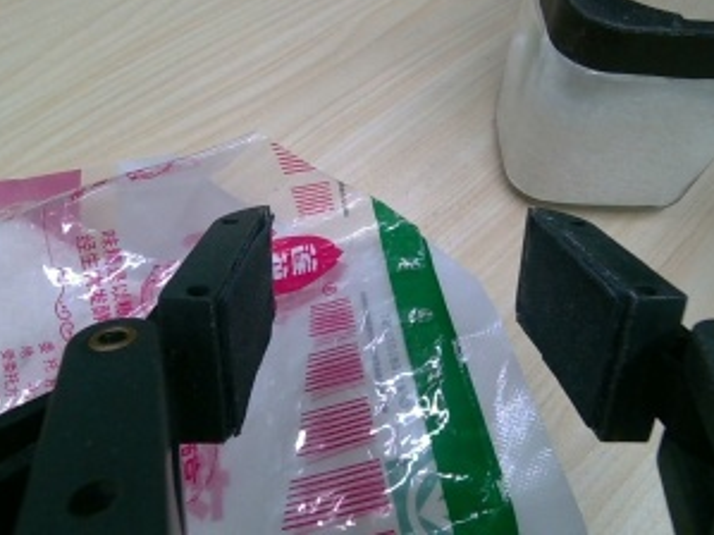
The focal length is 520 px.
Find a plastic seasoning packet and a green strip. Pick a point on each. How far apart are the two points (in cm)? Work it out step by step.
Plastic seasoning packet: at (392, 445), depth: about 10.5 cm
Green strip: at (478, 505), depth: about 9.6 cm
Gap across the image: about 1.7 cm
Depth gap = 10.5 - 9.6 = 0.9 cm
Distance = sqrt(gap across the image^2 + depth gap^2) = sqrt(1.7^2 + 0.9^2) = 1.9 cm
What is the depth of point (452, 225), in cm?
20.3
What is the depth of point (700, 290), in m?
0.189
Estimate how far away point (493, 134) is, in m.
0.230
